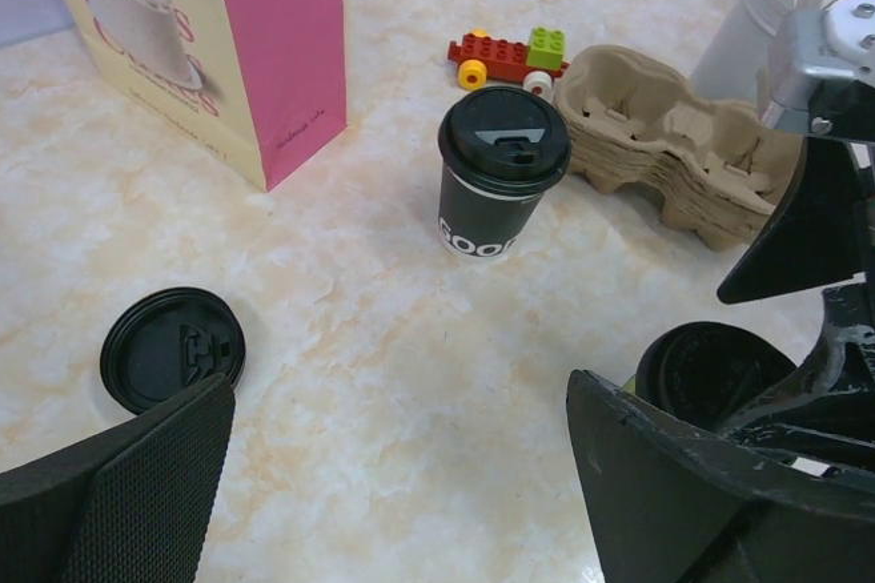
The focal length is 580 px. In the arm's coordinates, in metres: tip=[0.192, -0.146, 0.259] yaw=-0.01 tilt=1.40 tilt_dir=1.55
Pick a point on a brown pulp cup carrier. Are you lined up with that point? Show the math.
Brown pulp cup carrier: at (670, 140)
Spot straight below the gripper: (373, 541)
Offset right in the image ≈ 0.224 m
Offset up in the image ≈ 0.288 m
Image right, in the arm's axes = (cos(yaw), sin(yaw)) = (cos(-0.01), sin(-0.01)) = (1.000, -0.010)
Image up, in the arm's axes = (-sin(yaw), cos(yaw)) = (0.010, 1.000)
Move = offset right × image right + offset up × image up = 0.224 × (1.000, -0.010) + 0.288 × (0.010, 1.000) = (0.227, 0.286) m
Goal = tip + move = (0.192, -0.146) + (0.227, 0.286) = (0.419, 0.140) m
Length of the move = √(0.227² + 0.286²) = 0.365 m
Lined up (within 0.02 m)? 0.365 ≥ 0.02, so no
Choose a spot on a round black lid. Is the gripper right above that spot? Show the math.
Round black lid: at (709, 366)
Spot straight below the gripper: (373, 541)
Offset right in the image ≈ 0.177 m
Offset up in the image ≈ 0.075 m
Image right, in the arm's axes = (cos(yaw), sin(yaw)) = (cos(-0.01), sin(-0.01)) = (1.000, -0.010)
Image up, in the arm's axes = (-sin(yaw), cos(yaw)) = (0.010, 1.000)
Move = offset right × image right + offset up × image up = 0.177 × (1.000, -0.010) + 0.075 × (0.010, 1.000) = (0.178, 0.073) m
Goal = tip + move = (0.192, -0.146) + (0.178, 0.073) = (0.370, -0.073) m
Length of the move = √(0.178² + 0.073²) = 0.192 m
Lined up (within 0.02 m)? 0.192 ≥ 0.02, so no
